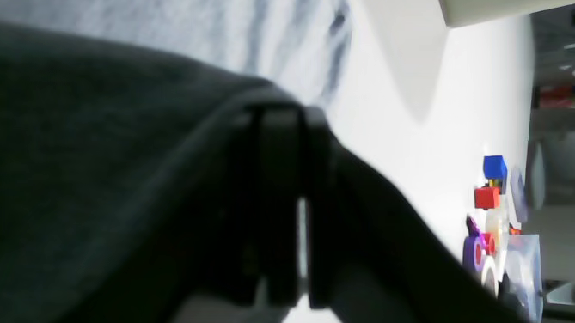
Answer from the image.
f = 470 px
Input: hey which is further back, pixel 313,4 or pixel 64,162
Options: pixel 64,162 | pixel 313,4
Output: pixel 313,4
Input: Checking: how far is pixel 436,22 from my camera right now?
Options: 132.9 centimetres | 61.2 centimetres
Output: 61.2 centimetres
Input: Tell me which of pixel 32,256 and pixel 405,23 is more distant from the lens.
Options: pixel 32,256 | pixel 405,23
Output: pixel 405,23
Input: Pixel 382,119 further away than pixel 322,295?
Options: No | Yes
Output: Yes
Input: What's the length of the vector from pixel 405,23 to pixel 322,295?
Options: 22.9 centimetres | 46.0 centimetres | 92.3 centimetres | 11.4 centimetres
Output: 46.0 centimetres
